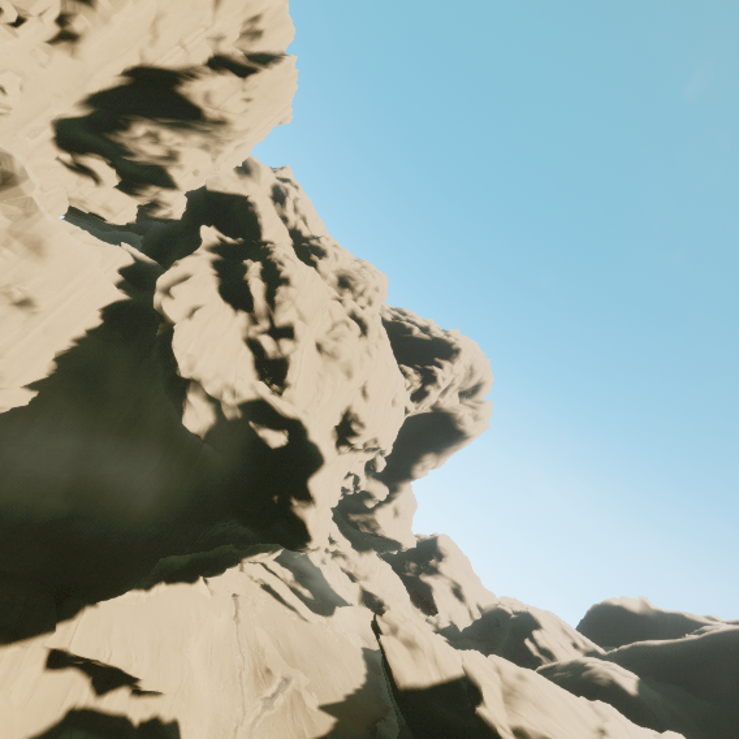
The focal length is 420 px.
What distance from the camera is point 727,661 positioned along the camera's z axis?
140 ft

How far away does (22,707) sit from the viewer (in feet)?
75.0

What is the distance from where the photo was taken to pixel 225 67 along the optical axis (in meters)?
29.9

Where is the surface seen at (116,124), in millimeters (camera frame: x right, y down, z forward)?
(-17491, -16917, 29993)

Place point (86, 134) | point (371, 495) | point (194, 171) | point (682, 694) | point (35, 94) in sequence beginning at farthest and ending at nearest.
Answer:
1. point (371, 495)
2. point (682, 694)
3. point (194, 171)
4. point (86, 134)
5. point (35, 94)

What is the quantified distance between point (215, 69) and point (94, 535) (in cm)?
3083

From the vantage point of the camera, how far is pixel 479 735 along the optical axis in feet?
69.3

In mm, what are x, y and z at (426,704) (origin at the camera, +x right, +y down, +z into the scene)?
(3301, 19486, 23315)

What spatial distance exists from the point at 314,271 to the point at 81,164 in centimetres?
2164

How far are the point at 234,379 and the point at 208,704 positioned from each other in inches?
1119

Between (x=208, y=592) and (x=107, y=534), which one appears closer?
(x=107, y=534)

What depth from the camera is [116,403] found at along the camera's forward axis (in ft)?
87.1

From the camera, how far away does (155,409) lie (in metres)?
27.9

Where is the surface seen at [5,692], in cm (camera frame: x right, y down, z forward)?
(-1936, 1726, 2192)

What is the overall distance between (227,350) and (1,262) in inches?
505

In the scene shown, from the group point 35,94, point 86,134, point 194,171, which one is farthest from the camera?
point 194,171

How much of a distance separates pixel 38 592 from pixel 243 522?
1259 cm

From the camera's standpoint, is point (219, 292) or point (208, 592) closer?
point (219, 292)

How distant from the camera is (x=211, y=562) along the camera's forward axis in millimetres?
41336

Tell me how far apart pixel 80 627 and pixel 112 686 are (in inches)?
176

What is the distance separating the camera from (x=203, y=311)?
30862 mm

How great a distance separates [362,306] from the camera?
4869 centimetres
